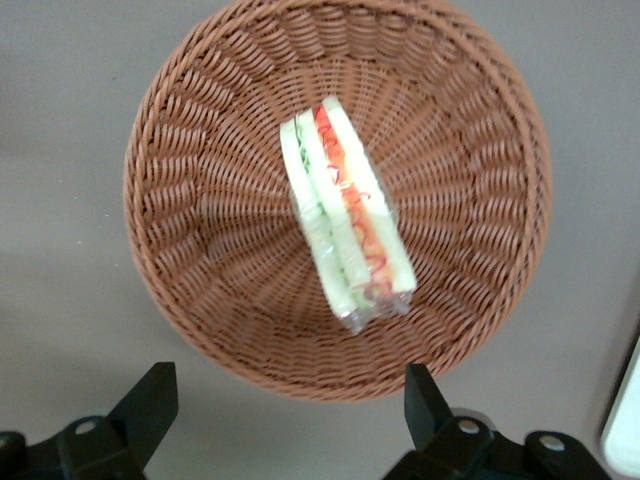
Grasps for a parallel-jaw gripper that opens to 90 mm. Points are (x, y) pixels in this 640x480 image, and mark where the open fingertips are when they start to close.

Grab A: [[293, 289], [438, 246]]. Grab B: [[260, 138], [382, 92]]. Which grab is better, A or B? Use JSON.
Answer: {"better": "A", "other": "slips"}

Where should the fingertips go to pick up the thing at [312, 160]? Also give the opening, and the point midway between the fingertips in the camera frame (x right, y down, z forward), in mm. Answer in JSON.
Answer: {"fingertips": [[298, 279], [425, 238]], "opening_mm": 77, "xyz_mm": [22, 8, 224]}

